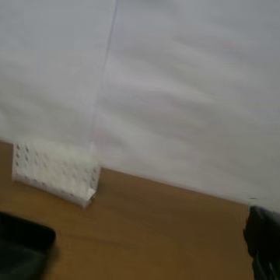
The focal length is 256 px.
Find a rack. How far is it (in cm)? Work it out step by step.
Pixel: (55, 171)
Edge pixels: (12, 168), (99, 176)
Apparent span = sqrt((99 - 12)^2 + (176 - 168)^2) = 87 px
Actual span ≈ 18.0 cm
Depth = focal length * actual span / apparent span = 256 * 18.0 / 87 = 53.0 cm
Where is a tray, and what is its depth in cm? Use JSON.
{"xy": [22, 229], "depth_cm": 36.8}
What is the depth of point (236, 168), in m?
0.632
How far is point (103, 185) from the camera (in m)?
0.594
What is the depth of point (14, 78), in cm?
65.7
